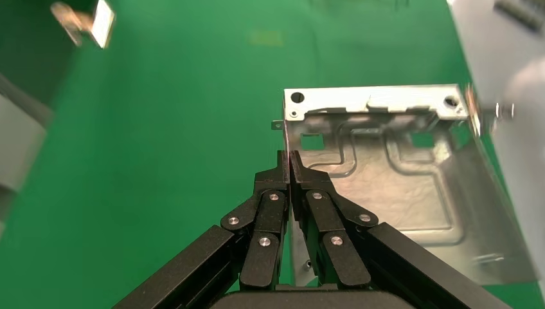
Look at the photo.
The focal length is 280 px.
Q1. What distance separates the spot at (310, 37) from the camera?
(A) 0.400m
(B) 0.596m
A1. (A) 0.400m

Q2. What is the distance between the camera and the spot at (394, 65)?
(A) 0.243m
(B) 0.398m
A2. (B) 0.398m

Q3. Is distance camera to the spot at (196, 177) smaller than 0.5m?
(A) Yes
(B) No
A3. (A) Yes

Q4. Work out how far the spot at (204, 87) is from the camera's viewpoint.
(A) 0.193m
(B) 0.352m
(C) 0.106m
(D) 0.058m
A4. (B) 0.352m

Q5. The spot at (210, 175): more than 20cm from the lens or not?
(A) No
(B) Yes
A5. (B) Yes

